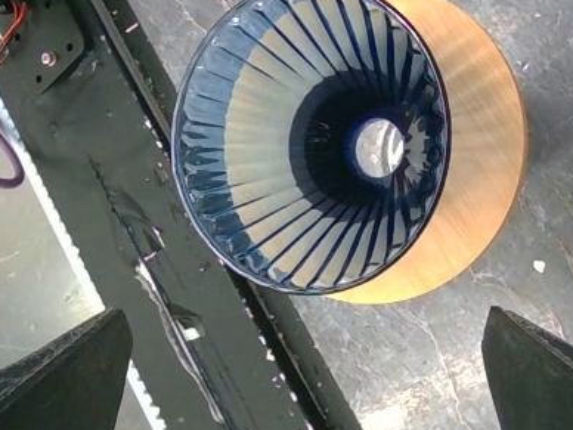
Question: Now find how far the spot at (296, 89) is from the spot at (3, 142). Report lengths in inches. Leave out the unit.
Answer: 14.9

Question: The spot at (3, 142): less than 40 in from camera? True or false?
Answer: true

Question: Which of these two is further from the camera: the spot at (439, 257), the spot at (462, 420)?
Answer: spot at (462, 420)

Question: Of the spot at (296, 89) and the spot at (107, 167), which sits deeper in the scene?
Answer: spot at (107, 167)

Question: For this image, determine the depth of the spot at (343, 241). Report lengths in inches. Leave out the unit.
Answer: 8.9

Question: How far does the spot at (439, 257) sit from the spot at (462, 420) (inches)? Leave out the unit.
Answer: 7.4

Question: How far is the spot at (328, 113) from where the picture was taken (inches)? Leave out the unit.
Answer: 10.0

